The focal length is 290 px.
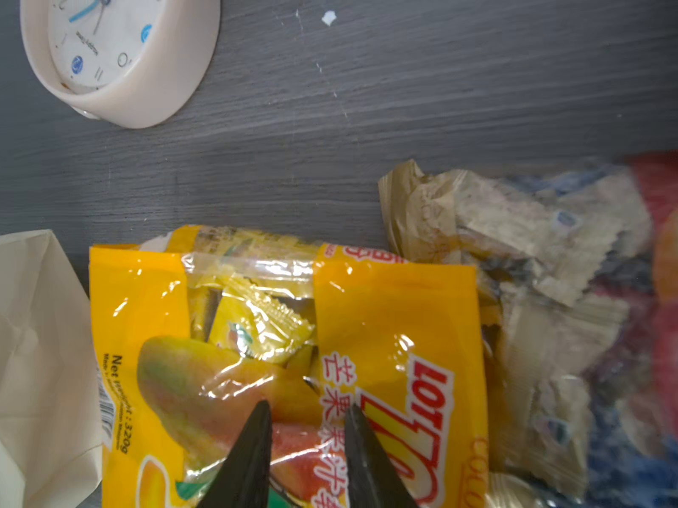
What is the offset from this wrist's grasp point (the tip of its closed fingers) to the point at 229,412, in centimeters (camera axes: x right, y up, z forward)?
(-2.7, 0.0, 0.2)

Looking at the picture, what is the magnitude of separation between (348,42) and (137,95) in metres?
0.12

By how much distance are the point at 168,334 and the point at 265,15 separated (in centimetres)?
17.3

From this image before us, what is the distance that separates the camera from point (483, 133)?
0.457 feet

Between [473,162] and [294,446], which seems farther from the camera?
[473,162]

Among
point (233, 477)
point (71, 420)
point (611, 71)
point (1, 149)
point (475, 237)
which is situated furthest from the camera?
point (1, 149)

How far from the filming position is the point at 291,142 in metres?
0.16

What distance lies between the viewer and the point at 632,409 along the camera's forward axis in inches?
3.22

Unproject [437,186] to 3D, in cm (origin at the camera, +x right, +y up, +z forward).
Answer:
(3.7, 2.4, 11.4)

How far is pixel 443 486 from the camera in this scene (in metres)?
0.08

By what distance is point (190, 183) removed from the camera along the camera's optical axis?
0.17 meters

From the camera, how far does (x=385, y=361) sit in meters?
0.09

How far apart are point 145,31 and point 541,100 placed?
204 mm

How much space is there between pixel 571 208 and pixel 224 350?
12.1 cm

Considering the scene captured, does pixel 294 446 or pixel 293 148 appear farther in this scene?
pixel 293 148

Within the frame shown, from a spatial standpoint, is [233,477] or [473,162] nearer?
[233,477]

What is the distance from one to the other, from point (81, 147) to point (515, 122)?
11.11 inches

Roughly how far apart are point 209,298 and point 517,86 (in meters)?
0.16

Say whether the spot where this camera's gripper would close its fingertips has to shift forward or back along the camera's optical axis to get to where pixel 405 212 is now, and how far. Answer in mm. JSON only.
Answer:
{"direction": "forward", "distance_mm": 28}

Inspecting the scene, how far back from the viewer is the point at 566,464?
0.277ft

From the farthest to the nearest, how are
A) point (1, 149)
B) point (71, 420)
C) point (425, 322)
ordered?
point (1, 149)
point (71, 420)
point (425, 322)

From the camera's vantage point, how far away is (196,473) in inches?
3.94

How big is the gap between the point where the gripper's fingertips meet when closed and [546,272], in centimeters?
8.7

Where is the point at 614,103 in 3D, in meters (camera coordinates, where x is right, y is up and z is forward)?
(0.110, 0.057, 0.129)

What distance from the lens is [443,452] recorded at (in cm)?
8.2

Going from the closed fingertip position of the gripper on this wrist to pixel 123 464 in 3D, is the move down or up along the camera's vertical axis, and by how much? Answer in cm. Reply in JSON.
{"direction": "down", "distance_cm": 3.4}

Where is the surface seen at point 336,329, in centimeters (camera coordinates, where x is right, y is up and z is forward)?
(-0.1, -2.2, 8.8)
